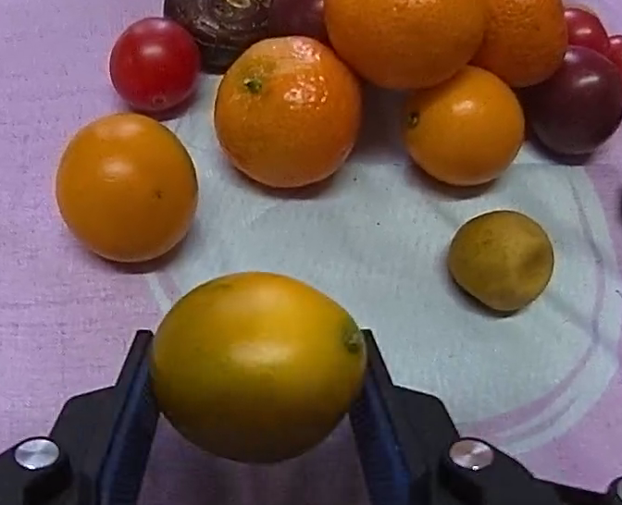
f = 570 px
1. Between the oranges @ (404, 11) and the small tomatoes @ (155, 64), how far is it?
7.7 cm
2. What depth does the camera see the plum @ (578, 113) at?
17.3 cm
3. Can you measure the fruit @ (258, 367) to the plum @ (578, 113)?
14.3 cm
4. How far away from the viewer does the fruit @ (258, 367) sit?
9.3 cm
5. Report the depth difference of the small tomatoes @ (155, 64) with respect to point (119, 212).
3.3 cm
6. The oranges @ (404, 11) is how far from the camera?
13.0 cm
